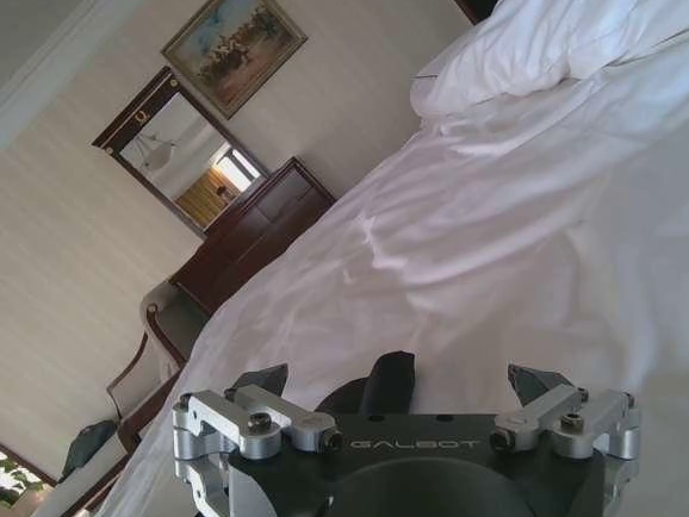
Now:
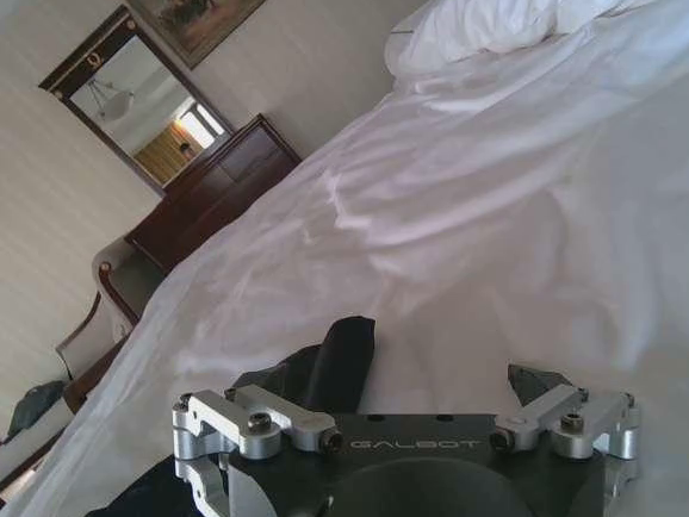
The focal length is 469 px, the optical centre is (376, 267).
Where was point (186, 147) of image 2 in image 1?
[223, 190]
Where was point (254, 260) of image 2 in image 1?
[297, 299]
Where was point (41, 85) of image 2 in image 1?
[94, 143]
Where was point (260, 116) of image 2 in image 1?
[293, 158]
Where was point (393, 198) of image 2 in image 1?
[426, 239]
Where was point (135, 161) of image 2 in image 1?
[176, 206]
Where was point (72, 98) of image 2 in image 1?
[121, 152]
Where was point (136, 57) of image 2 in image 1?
[178, 111]
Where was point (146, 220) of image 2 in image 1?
[189, 263]
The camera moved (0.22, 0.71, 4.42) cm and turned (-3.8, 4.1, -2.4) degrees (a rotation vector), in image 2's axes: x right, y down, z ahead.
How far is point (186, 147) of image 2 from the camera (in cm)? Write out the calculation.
Match in image 1: (223, 190)
Lens distortion: small
Without the rotation = (223, 190) rotated by (3.8, -4.1, 2.4) degrees = (187, 148)
Shift in x = 187 - 186 = 1 px, too small to triangulate
Depth ~ 319.5 cm
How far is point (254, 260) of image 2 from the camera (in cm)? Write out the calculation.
Match in image 1: (297, 299)
Lens distortion: small
Without the rotation = (297, 299) rotated by (3.8, -4.1, 2.4) degrees = (262, 264)
Shift in x = 262 - 254 = 8 px, too small to triangulate
Depth ~ 78.8 cm
